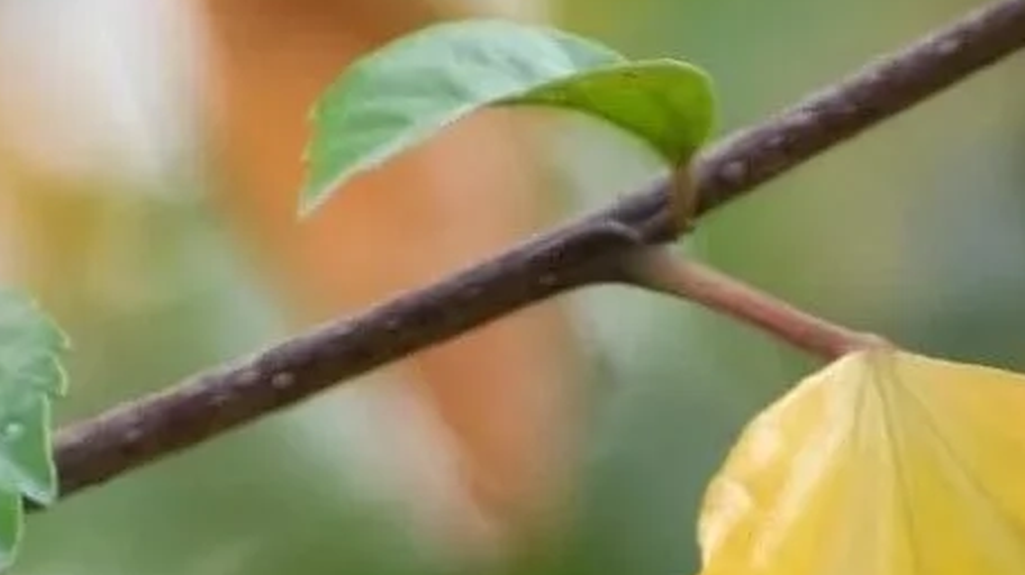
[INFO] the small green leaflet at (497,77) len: 2 centimetres.
